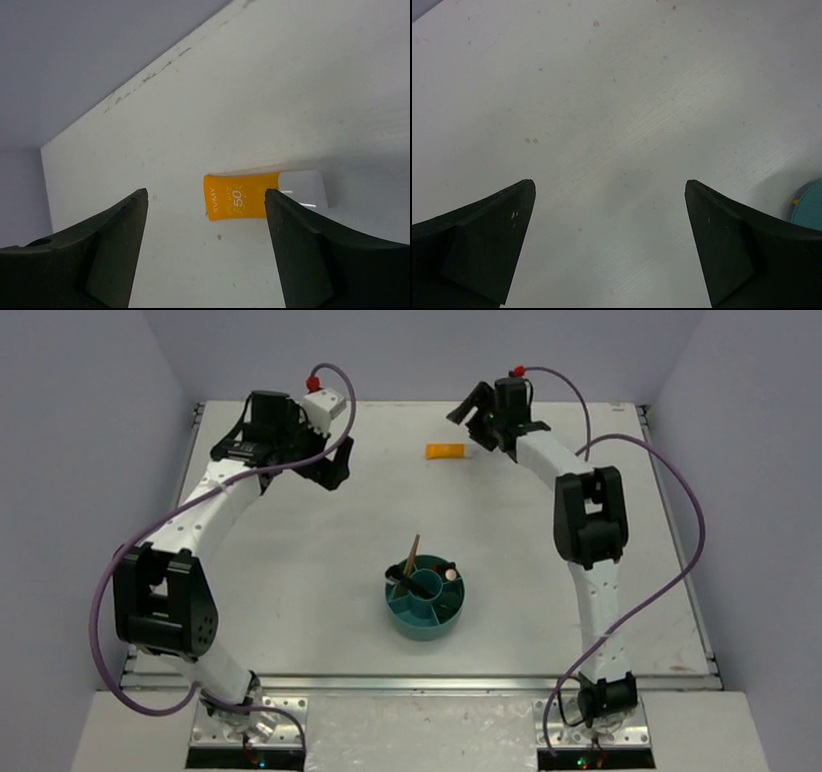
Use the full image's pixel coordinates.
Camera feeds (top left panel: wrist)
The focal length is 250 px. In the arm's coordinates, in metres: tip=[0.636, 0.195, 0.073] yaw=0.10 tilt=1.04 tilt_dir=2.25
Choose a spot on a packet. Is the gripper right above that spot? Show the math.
Packet: pixel (240, 196)
Going straight down, the gripper lands at: (262, 183)
Gap right in the image ≈ -0.020 m
Gap up in the image ≈ -0.013 m
Image right, in the arm's axes = (cos(yaw), sin(yaw)) = (cos(0.10), sin(0.10)) = (0.995, 0.100)
Image up, in the arm's axes = (-sin(yaw), cos(yaw)) = (-0.100, 0.995)
Move = gap right × image right + gap up × image up = -0.020 × (0.995, 0.100) + (-0.013) × (-0.100, 0.995) = (-0.019, -0.015) m
Goal = tip + move = (0.636, 0.195) + (-0.019, -0.015) = (0.617, 0.180) m
Length of the move = √((-0.019)² + (-0.015)²) = 0.024 m
Lined up (within 0.02 m)? 0.024 ≥ 0.02, so no
